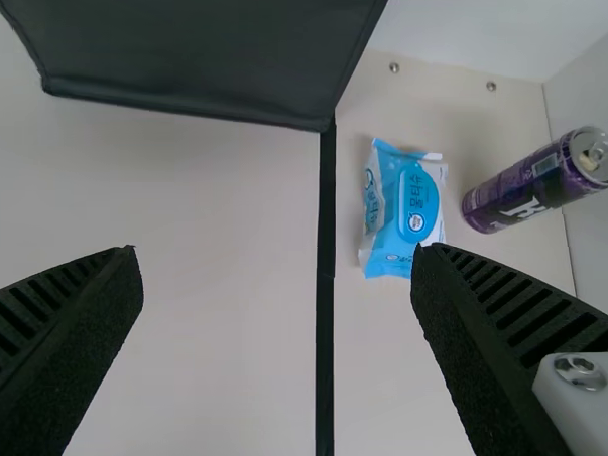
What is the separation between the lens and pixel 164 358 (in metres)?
0.354

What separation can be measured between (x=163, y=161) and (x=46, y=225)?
12.3 cm

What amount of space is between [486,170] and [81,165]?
1.500 ft

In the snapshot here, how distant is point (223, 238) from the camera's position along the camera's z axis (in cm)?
39.6

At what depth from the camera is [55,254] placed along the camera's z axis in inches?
14.11

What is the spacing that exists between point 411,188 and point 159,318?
269mm

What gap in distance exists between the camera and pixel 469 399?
79 millimetres

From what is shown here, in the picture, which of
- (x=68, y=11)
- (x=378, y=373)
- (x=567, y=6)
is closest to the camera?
(x=68, y=11)

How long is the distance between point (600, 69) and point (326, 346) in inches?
18.24

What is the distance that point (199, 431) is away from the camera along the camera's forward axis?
34.4 centimetres

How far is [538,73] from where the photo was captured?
0.536 metres

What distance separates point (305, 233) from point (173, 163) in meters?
0.153

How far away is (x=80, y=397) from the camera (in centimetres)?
8.2

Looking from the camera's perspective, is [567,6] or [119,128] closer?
[119,128]

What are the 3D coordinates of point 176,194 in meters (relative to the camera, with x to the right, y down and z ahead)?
(-0.128, -0.033, 0.398)

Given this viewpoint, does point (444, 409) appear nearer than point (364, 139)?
Yes

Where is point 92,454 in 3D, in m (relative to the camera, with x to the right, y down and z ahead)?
(-0.175, 0.187, 0.322)

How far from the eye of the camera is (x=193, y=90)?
15.68 inches

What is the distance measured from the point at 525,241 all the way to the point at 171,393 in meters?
0.426

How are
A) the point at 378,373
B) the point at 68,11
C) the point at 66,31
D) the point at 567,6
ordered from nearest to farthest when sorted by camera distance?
the point at 68,11
the point at 66,31
the point at 378,373
the point at 567,6

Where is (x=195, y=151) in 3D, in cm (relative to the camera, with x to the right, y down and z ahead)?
(-11.4, -8.0, 41.4)

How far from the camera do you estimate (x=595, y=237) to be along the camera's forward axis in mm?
461

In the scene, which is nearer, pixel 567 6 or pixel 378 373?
pixel 378 373
